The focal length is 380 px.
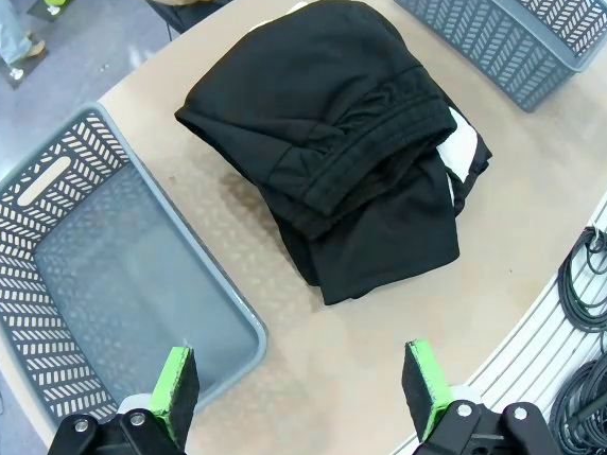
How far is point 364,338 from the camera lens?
1.310 ft

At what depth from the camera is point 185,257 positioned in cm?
42.1

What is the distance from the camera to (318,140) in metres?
0.32

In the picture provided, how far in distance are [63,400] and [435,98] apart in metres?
0.45

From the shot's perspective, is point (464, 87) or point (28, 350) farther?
point (464, 87)

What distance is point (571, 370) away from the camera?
509 mm

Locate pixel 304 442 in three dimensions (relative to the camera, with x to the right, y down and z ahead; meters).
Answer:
(0.002, 0.234, 0.373)

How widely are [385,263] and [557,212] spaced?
285 millimetres

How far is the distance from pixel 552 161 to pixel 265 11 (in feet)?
1.52

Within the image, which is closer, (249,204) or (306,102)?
(306,102)

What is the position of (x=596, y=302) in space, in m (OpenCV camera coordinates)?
(0.522, 0.132, 0.530)

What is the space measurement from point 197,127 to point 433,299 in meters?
0.31

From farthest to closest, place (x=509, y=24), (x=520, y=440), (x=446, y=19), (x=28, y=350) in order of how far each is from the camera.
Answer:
(x=446, y=19) > (x=509, y=24) > (x=28, y=350) > (x=520, y=440)

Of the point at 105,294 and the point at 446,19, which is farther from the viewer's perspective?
the point at 446,19

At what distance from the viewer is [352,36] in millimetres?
312

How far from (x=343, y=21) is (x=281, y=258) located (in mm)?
253

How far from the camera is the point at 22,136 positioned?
4.802 ft

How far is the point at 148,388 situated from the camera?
384mm

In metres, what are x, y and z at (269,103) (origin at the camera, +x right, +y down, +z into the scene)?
(-0.030, -0.109, 0.324)

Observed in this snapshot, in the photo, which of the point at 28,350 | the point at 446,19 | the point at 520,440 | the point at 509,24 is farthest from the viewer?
the point at 446,19

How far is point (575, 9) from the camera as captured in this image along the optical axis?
42.3cm

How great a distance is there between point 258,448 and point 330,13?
45.2 centimetres

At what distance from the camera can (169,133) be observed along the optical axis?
46.2cm
